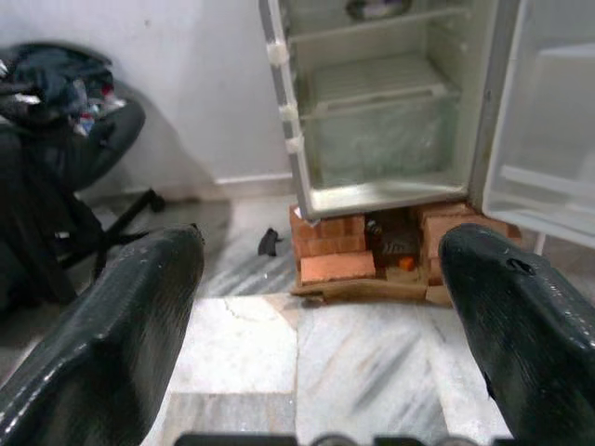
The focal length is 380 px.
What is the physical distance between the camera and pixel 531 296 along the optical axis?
0.217 ft

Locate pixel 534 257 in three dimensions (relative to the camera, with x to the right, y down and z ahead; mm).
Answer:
(46, 7, 75)

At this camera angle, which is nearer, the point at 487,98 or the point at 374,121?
the point at 487,98

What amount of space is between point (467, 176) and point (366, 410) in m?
0.58

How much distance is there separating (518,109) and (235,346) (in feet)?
2.71

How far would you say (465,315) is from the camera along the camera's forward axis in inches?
3.50

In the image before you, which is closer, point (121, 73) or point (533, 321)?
point (533, 321)

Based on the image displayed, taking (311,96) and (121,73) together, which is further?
(121,73)

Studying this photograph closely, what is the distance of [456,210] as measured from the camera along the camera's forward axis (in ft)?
3.12

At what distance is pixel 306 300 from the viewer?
3.471 feet

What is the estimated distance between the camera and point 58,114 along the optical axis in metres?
0.90

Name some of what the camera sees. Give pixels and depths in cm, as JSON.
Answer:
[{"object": "open fridge", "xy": [371, 129], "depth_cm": 92.6}, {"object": "black office chair", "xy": [65, 139], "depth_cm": 88.5}]

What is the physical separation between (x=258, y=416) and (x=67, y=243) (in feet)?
1.98

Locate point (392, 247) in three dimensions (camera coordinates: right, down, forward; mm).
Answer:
(279, 77, 1139)

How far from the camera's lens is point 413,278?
3.444ft

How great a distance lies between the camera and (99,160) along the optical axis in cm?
93.7

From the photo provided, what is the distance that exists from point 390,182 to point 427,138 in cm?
14.1

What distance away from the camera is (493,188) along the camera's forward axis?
0.78 metres
